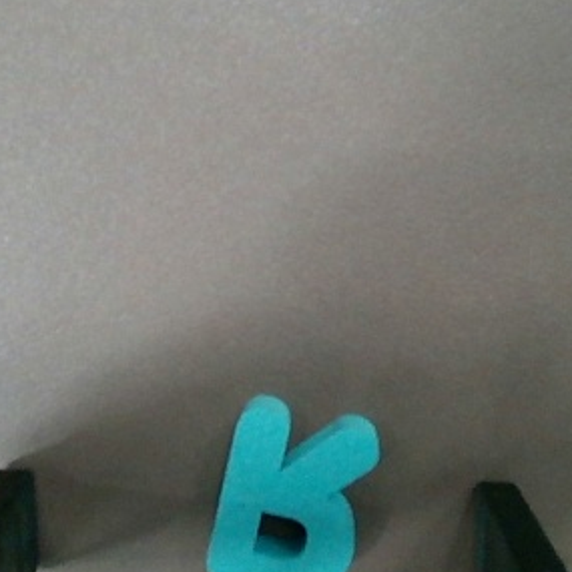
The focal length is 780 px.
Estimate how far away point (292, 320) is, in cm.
13.9
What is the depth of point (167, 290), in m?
0.139
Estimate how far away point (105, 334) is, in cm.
14.1
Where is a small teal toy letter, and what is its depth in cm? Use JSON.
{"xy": [281, 544], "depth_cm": 13.7}
